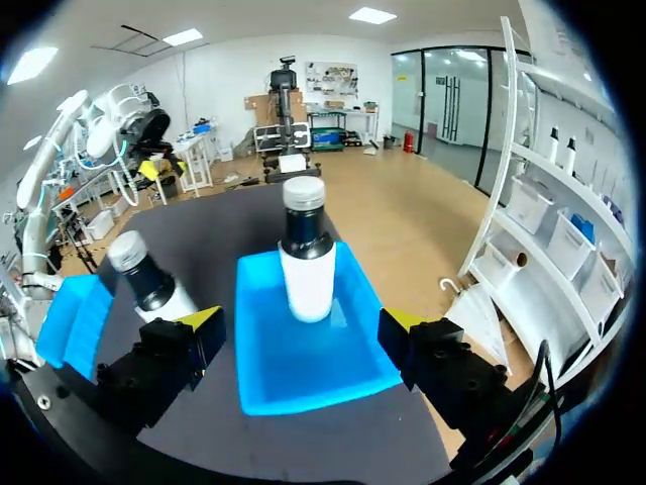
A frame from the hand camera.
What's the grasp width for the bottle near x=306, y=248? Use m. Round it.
It measures about 0.06 metres.
